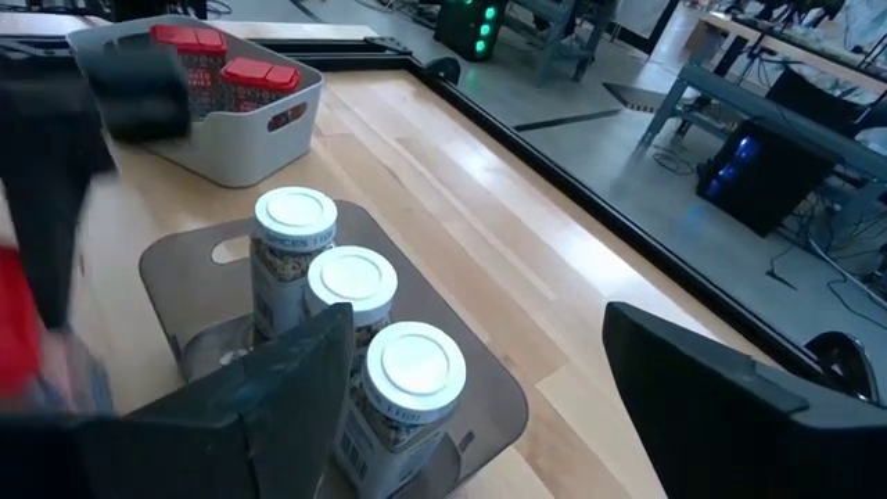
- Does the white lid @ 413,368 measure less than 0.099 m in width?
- yes
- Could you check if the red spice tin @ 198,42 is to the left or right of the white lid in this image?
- left
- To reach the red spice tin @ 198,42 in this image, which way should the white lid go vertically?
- up
